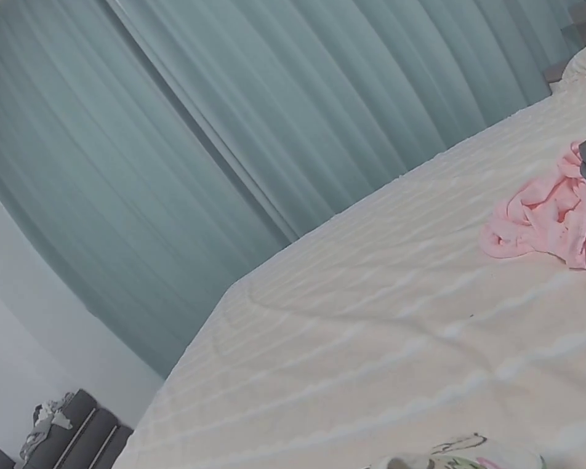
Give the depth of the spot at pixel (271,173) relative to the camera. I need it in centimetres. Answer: The camera is 153.3 centimetres from the spot at pixel (271,173).
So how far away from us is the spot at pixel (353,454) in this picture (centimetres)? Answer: I'd estimate 23.1 centimetres.
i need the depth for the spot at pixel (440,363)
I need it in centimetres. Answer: 25.4 centimetres, roughly.
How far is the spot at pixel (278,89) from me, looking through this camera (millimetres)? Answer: 1403 millimetres.
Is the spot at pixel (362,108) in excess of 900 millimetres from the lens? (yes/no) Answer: Yes
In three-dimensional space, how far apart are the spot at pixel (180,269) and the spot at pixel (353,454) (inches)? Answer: I get 71.9 inches.
